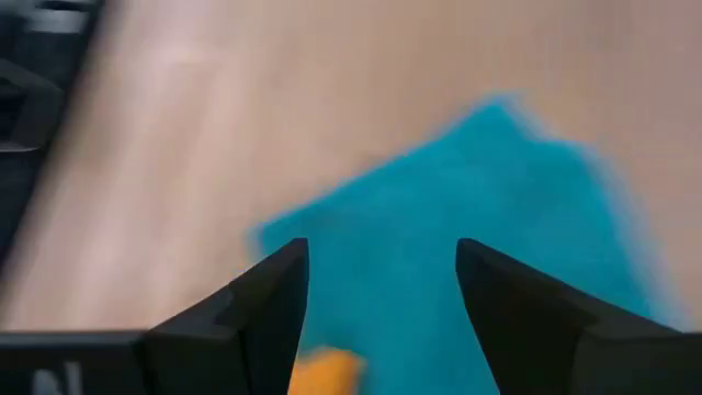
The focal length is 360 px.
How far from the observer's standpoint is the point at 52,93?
0.220m

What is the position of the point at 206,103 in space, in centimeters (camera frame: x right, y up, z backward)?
(-8.4, 5.4, -20.3)

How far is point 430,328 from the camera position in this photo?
0.148 m

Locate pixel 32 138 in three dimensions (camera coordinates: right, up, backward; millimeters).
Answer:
(-193, 36, -212)

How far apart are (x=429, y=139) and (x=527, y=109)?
4.5 centimetres

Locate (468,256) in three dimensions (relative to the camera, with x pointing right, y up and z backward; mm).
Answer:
(32, -16, -97)

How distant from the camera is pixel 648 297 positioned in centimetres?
13.2

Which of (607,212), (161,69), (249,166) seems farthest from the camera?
(161,69)

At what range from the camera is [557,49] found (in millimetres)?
161

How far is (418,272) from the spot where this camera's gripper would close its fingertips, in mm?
50

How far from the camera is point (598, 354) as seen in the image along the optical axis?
5.5 cm

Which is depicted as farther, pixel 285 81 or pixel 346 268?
pixel 285 81

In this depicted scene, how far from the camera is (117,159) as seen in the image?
0.211 meters

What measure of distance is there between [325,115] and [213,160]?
0.066m

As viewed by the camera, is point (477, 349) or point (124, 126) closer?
point (477, 349)

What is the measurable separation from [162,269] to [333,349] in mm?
101

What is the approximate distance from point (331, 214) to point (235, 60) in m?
0.110

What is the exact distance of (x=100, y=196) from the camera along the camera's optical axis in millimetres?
208

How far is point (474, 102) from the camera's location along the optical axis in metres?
0.165

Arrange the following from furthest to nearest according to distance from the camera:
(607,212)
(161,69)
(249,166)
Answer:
(161,69) > (249,166) > (607,212)

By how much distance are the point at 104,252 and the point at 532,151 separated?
22.8 cm

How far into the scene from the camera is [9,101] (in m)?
0.200

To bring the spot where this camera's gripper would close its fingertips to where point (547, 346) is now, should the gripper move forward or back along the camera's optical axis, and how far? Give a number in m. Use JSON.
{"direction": "back", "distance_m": 0.043}

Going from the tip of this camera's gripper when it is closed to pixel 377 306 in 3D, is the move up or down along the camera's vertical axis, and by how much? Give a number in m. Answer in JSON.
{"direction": "down", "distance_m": 0.029}

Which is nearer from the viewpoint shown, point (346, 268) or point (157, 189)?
point (346, 268)

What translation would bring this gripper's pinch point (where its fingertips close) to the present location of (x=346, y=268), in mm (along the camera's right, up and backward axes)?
(-14, -13, -53)

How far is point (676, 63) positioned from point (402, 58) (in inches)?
4.55
